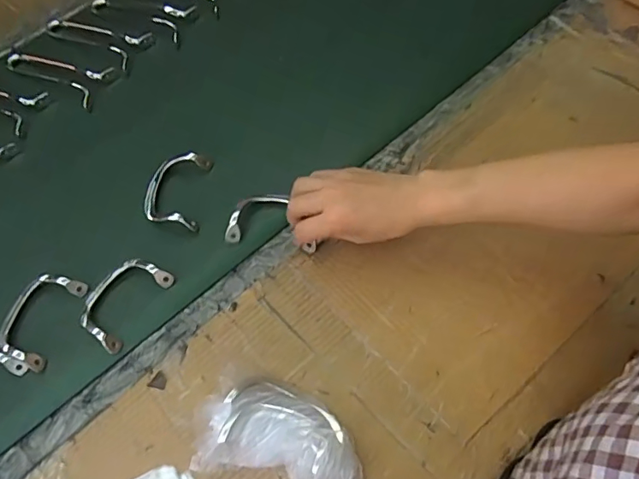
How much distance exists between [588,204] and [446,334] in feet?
0.567

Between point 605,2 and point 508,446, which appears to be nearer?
point 508,446

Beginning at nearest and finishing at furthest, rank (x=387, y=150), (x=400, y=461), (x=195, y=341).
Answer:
(x=400, y=461) < (x=195, y=341) < (x=387, y=150)

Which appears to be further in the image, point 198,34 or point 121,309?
point 198,34

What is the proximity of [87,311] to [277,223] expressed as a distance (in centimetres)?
22.3

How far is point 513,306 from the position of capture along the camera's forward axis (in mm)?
521

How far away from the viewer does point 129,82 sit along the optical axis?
2.257 ft

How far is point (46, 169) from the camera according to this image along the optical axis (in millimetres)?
637

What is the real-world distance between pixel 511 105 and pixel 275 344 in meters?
0.416

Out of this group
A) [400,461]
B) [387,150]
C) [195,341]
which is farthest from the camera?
[387,150]

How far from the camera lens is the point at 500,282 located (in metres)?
0.534

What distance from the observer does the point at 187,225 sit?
1.812 feet

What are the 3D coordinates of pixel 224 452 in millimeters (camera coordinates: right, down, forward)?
(-81, 182, 415)

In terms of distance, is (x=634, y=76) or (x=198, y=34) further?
(x=198, y=34)

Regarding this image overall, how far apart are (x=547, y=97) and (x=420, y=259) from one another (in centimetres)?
28.3

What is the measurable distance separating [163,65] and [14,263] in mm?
338

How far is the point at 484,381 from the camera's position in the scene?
1.576 ft

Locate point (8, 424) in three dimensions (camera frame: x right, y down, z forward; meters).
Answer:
(-0.308, 0.184, 0.468)

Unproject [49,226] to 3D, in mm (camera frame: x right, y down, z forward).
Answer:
(-353, -17, 636)

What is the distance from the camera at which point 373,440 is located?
0.455 metres

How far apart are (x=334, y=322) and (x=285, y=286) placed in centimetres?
6.6

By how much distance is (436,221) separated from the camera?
0.482 meters

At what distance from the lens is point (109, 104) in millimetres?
674
